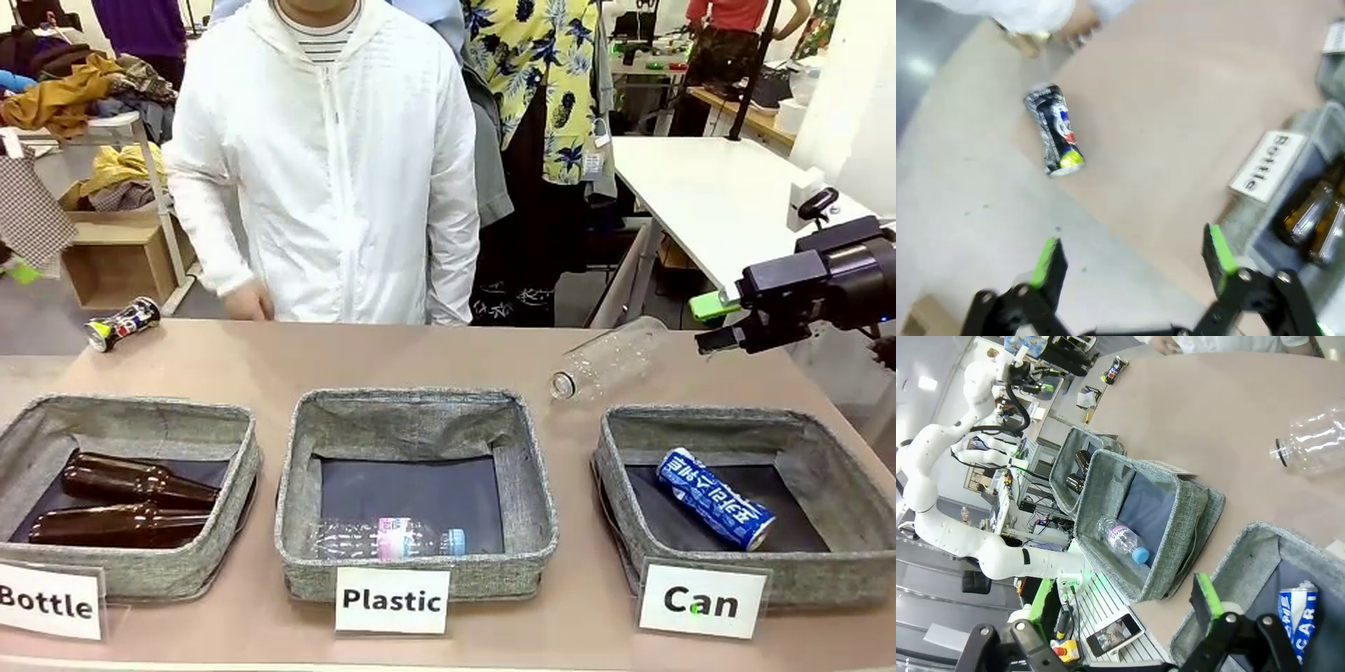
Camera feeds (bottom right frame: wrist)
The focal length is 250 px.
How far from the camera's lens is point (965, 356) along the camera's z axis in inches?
137.49

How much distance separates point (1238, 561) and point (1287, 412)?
10.08 inches

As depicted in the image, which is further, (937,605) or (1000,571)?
(937,605)

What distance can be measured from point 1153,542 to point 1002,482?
8.177ft

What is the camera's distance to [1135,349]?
9.093 feet

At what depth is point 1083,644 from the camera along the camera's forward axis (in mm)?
832

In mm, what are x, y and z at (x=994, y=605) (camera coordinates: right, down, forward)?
(-1908, 1456, 3307)

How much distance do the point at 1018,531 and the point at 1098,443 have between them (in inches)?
74.91

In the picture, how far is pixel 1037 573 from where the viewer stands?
0.88 m

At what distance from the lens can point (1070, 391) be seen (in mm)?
4026

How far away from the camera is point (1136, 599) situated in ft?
1.27

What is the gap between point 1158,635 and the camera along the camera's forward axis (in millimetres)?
433

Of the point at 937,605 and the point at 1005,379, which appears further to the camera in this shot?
the point at 937,605

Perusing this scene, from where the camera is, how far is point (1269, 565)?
300 mm

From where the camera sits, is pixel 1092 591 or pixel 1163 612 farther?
pixel 1092 591

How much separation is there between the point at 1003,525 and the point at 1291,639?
7.976ft

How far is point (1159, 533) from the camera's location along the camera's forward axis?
499mm

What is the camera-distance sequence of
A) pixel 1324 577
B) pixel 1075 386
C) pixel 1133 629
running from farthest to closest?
pixel 1075 386, pixel 1133 629, pixel 1324 577

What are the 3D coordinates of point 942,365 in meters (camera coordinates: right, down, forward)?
(-3.143, -2.534, 3.133)

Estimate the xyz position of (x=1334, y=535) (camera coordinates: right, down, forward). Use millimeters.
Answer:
(276, 35, 242)

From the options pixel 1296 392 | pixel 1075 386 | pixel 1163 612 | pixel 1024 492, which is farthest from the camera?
pixel 1075 386

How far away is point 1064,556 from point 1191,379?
0.74m

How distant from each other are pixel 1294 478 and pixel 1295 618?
0.649 feet
